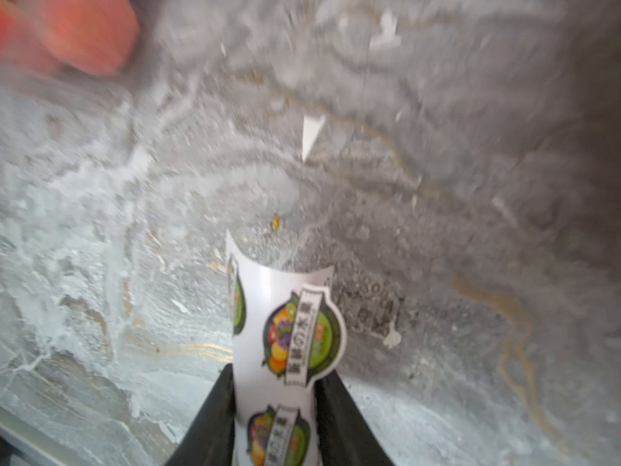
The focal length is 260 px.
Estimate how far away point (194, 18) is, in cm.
13.6
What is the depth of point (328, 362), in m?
0.077
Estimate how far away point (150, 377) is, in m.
0.159
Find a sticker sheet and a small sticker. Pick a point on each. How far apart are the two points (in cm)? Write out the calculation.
Sticker sheet: at (288, 321), depth ≈ 7.2 cm
Small sticker: at (277, 428), depth ≈ 7.5 cm
Gap across the image ≈ 3.0 cm
Depth gap = 7.5 − 7.2 = 0.3 cm
Straight-line distance = √(gap across the image² + depth gap²) = √(3.0² + 0.3²) = 3.0 cm
